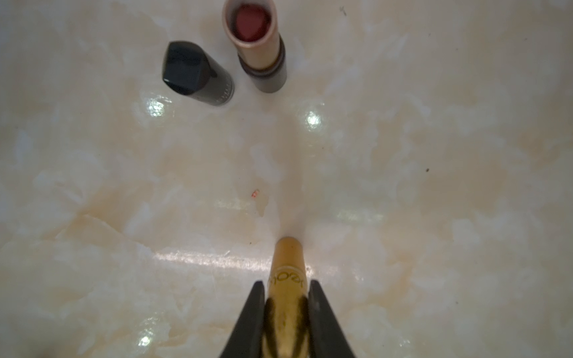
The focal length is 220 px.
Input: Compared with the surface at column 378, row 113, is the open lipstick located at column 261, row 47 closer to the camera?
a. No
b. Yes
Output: b
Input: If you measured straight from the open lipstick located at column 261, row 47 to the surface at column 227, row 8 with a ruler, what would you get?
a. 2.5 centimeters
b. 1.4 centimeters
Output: b
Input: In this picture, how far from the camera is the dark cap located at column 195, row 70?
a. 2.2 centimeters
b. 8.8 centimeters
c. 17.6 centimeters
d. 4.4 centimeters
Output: b
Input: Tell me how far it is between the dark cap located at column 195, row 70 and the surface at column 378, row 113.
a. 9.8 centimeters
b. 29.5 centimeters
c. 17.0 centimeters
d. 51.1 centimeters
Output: a
